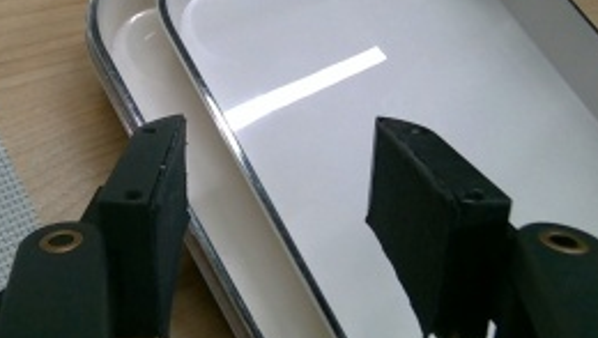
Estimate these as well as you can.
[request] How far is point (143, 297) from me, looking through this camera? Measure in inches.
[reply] 2.8
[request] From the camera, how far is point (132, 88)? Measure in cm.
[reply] 14.0
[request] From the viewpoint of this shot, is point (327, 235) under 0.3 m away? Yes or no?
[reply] Yes.
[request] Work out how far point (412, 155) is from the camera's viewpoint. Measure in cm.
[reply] 8.4
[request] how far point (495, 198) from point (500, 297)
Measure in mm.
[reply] 15
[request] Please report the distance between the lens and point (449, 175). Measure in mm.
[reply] 78
